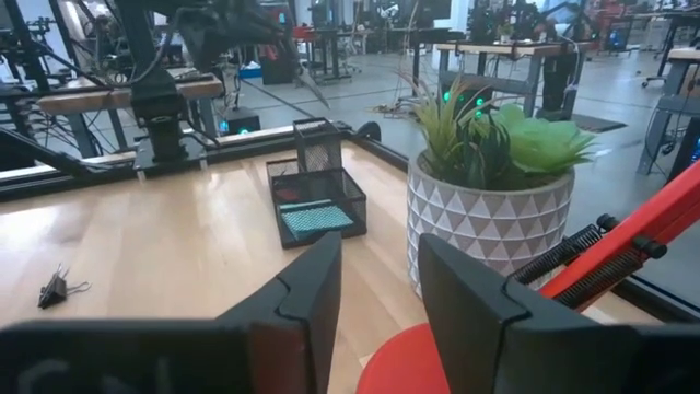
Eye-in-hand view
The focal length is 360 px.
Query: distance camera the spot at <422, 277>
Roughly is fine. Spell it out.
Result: ten centimetres
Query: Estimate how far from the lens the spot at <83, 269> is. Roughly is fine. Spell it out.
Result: thirty-nine centimetres
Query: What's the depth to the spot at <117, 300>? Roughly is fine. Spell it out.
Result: thirty-four centimetres
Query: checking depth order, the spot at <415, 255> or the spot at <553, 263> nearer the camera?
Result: the spot at <553, 263>
